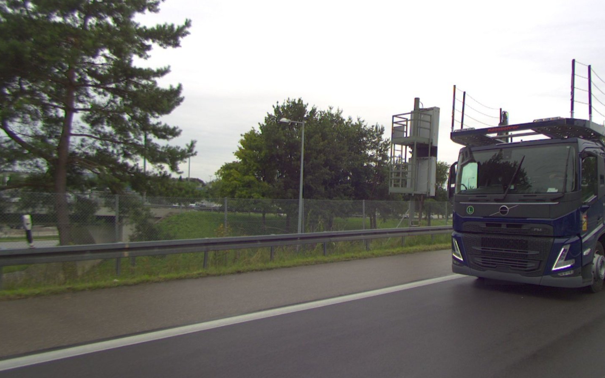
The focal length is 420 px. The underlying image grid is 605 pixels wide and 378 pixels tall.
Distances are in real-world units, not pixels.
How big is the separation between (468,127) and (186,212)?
105ft

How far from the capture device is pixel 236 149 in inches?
1556

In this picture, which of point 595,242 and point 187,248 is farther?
point 187,248

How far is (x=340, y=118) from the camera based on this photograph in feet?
160

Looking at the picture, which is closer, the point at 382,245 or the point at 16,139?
the point at 16,139

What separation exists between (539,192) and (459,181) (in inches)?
78.7

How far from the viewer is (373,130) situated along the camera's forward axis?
49.0 m

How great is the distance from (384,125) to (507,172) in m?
39.4

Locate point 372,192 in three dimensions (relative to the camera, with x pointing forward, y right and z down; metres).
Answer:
(47.67, 8.07, 0.38)

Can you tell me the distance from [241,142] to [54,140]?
89.8 feet

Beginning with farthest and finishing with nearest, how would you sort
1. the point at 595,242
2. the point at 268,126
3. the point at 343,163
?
1. the point at 343,163
2. the point at 268,126
3. the point at 595,242

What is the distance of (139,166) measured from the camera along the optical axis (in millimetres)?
14361

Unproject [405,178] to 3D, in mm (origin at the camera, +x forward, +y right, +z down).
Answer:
(18458, 4604, -441)

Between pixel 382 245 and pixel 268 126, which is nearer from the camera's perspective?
pixel 382 245

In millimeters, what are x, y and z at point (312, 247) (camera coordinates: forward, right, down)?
(14020, 336, 1882)

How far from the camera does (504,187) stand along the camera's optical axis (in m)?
7.67

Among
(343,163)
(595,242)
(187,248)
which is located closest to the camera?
(595,242)

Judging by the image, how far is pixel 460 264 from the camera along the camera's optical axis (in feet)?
27.4

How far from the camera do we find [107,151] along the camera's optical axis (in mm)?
14345

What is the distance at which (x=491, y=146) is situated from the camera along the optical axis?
794 cm

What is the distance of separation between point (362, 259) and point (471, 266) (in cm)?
444

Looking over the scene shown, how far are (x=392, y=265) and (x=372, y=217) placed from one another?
128 feet

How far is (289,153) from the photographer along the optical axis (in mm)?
37129
